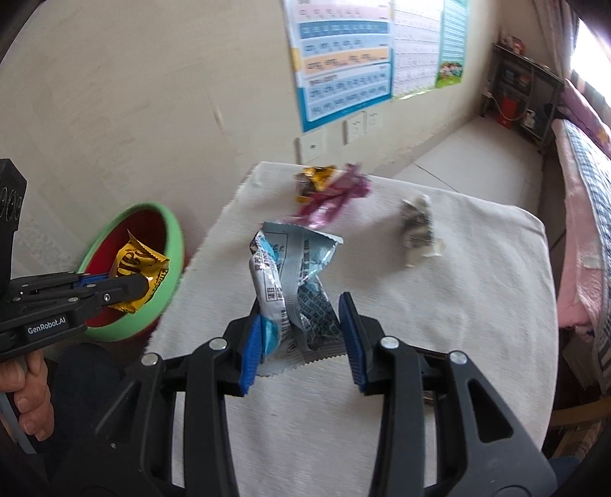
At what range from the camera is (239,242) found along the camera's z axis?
0.303 m

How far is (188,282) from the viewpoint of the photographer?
273mm

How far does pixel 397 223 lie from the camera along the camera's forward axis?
0.294m

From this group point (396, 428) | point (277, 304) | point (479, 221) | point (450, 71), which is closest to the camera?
point (396, 428)

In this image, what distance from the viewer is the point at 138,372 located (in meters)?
0.054

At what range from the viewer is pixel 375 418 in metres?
0.168

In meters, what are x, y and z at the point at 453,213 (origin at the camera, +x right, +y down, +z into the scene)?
(0.217, -0.039, 0.292)

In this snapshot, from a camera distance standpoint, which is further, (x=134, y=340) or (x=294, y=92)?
(x=294, y=92)

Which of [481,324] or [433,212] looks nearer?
[481,324]

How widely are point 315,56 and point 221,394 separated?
1.945 ft

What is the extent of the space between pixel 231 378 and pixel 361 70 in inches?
28.04

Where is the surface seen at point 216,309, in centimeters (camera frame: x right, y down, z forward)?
(-10.1, 8.0, 25.1)

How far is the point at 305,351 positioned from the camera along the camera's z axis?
112 millimetres

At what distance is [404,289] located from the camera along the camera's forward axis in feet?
0.794

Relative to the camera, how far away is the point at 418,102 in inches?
30.60

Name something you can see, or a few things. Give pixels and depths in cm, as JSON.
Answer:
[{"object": "blue packet", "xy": [290, 283], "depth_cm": 11.4}, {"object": "table", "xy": [458, 306], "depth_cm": 21.9}]

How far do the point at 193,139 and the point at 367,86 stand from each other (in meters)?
0.511

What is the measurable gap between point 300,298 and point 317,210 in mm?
184
